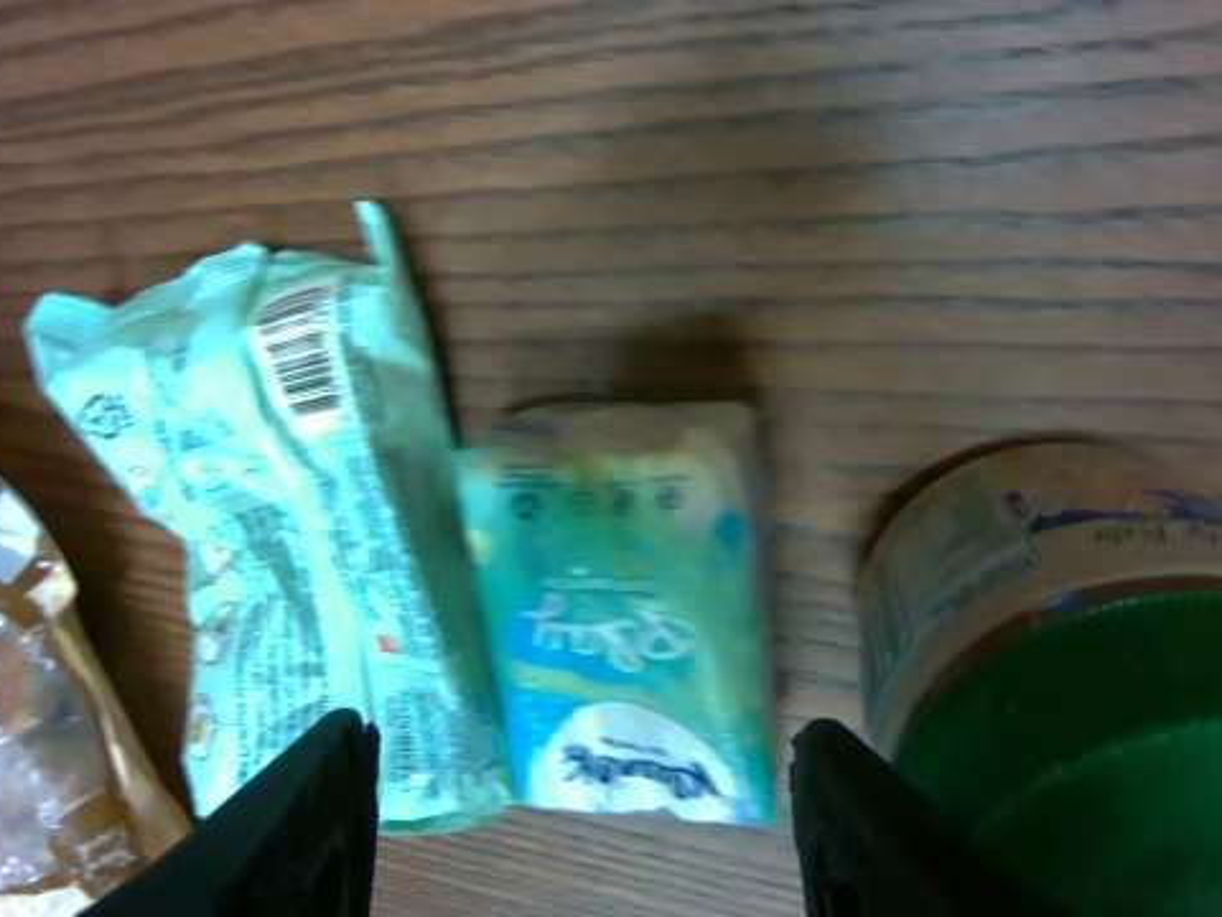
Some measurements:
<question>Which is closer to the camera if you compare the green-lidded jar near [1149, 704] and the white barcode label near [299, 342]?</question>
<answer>the green-lidded jar</answer>
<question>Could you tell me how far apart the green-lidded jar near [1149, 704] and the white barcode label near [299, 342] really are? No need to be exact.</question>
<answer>5 inches</answer>
